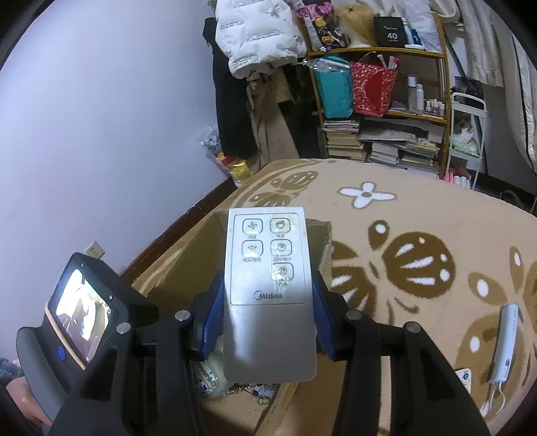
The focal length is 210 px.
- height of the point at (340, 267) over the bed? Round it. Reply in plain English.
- It's 0 cm up.
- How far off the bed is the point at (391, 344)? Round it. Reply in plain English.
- It's 16 cm up.
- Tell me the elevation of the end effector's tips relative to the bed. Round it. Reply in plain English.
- The tips are 14 cm up.
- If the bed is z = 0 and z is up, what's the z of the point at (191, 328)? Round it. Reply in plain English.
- It's 18 cm up.
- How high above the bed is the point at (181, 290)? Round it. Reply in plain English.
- Its height is 8 cm.
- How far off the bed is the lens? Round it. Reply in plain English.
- It's 25 cm up.
